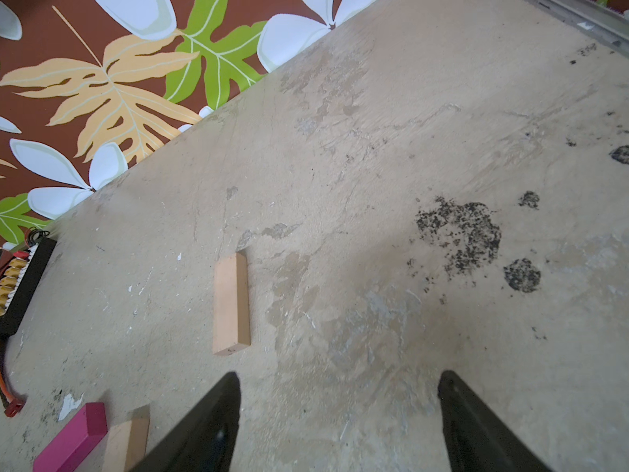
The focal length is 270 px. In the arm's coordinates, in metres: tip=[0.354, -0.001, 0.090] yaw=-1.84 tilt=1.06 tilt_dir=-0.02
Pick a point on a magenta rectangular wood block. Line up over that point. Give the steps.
Magenta rectangular wood block: pixel (84, 431)
Spot straight below the gripper: (389, 394)
Offset right in the picture: about -0.254 m
Offset up in the picture: about -0.021 m
Picture right, in the arm's axes = (cos(yaw), sin(yaw)) = (cos(-1.84), sin(-1.84)) = (-0.266, -0.964)
Picture up, in the arm's axes = (-sin(yaw), cos(yaw)) = (0.964, -0.266)
Move = offset right * picture right + offset up * picture up = -0.254 * (-0.266, -0.964) + (-0.021) * (0.964, -0.266) = (0.047, 0.250) m
Goal = tip + move = (0.354, -0.001) + (0.047, 0.250) = (0.401, 0.249) m
Distance to move = sqrt(0.047^2 + 0.250^2) = 0.254 m
Lined up already (within 0.02 m)? 0.254 >= 0.02, so no
